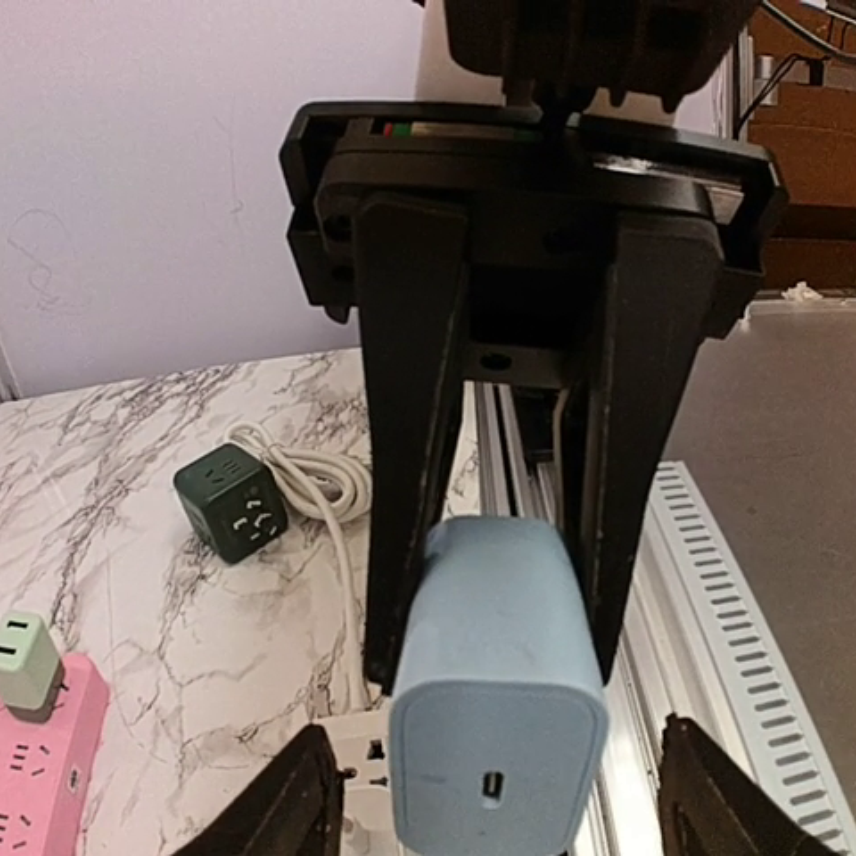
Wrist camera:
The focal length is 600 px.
- With view-space z negative in front of the camera, would the dark green cube at (232, 503) or the plug have a z of greater magnitude? Answer the plug or the dark green cube at (232, 503).
- the dark green cube
- If this picture were rotated 180 degrees, would the dark green cube at (232, 503) end up to the right or left of the plug?
- right
- Under the convention that brightness falls off with distance from the lens in a depth image, which object shows up more brightly, the plug or the dark green cube at (232, 503)?
- the plug
- If you cut out the dark green cube at (232, 503) and the plug and pasted them in a row reversing their left-to-right order, which would be leftmost, the dark green cube at (232, 503) or the plug?
- the plug
